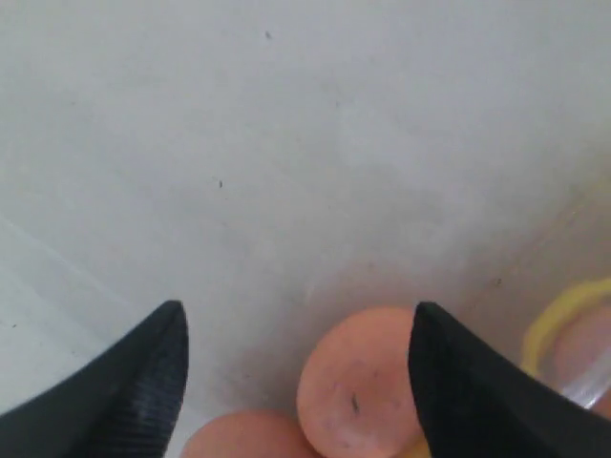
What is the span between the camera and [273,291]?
178 millimetres

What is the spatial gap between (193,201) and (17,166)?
6.6 centimetres

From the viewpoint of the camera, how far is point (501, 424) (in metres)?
0.072

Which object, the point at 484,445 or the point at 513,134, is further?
the point at 513,134

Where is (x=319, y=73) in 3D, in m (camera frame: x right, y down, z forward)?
(0.005, -0.047, 0.161)

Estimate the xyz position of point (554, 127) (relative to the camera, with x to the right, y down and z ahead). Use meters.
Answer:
(0.084, -0.028, 0.160)

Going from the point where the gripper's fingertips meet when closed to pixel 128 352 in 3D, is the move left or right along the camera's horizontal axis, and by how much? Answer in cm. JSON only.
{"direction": "left", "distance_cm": 3.2}

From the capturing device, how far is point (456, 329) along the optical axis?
101mm

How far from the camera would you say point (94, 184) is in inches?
6.85

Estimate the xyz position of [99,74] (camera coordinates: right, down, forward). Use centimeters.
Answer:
(-7.1, -4.8, 16.6)

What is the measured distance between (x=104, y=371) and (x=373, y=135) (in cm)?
11.4

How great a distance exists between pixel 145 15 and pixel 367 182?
9.5 cm

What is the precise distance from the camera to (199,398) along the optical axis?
190 millimetres

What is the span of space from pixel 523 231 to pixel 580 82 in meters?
0.052

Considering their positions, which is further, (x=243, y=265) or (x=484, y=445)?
(x=243, y=265)

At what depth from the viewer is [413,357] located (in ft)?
0.380

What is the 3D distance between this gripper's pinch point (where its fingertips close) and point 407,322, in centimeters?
5.0

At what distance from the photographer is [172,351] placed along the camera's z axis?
0.103 m

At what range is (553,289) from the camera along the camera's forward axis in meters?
0.170

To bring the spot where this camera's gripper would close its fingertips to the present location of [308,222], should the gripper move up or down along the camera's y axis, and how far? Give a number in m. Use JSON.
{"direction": "up", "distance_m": 0.028}

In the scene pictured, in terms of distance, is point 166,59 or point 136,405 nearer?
point 136,405

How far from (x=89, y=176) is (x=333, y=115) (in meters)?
0.092

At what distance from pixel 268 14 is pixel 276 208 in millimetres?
66

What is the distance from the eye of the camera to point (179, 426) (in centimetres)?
19.3

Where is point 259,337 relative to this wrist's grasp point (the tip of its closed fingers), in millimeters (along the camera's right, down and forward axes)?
(-17, 17, 62)
